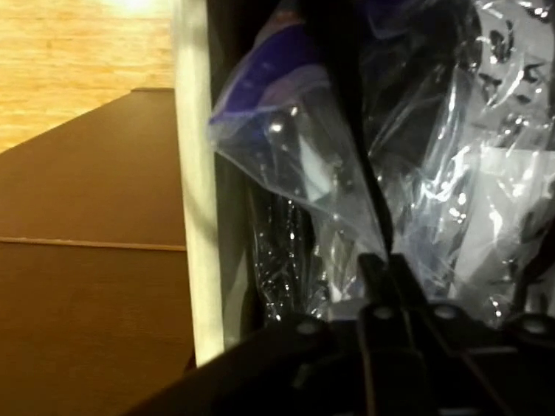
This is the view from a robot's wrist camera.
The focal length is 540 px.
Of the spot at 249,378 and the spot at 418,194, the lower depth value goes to the spot at 249,378.
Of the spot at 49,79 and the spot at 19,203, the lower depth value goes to the spot at 19,203.
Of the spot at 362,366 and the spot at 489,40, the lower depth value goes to the spot at 362,366.
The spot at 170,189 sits 57.9 cm from the camera.
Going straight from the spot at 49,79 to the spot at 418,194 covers 113.8 cm.
